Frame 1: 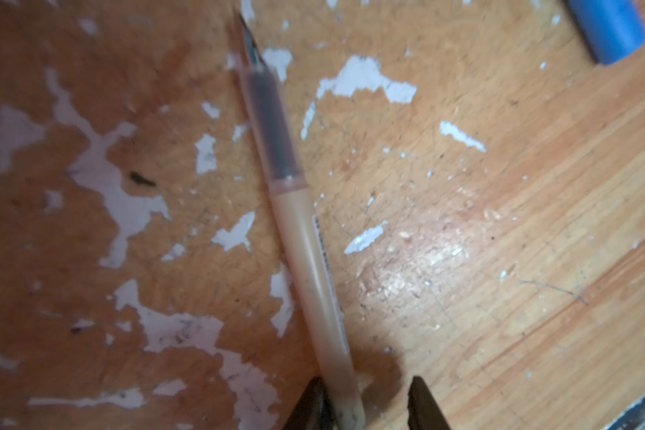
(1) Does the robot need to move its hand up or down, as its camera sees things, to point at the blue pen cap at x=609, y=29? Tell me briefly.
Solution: Up, toward the blue pen cap at x=609, y=29.
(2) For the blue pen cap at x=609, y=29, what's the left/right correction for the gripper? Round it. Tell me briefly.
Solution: Estimate: 8 cm right.
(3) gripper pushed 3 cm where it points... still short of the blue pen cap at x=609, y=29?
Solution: Yes
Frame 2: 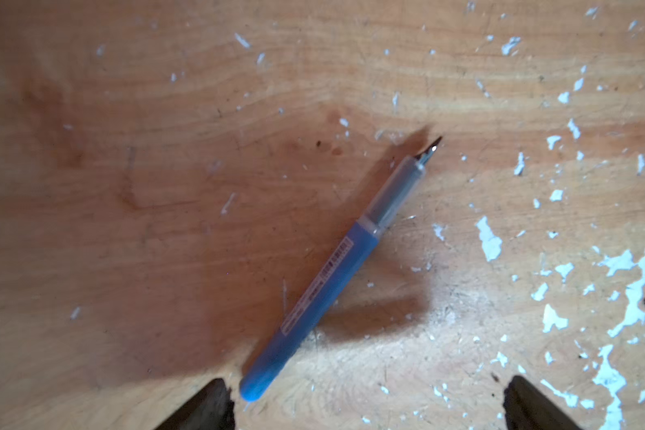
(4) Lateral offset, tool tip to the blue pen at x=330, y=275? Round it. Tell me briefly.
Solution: 1 cm left or so.
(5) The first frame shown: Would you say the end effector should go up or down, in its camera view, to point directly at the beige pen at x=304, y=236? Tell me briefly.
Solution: Up, in the camera frame.
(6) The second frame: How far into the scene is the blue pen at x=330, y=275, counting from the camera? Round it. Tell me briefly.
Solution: About 10 cm from the camera.
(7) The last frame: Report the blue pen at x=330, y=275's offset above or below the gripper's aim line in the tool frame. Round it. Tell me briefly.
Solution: Target offset 3 cm up.
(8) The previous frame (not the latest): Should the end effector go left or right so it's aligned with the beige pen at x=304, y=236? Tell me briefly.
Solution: Left, as far as I can tell.
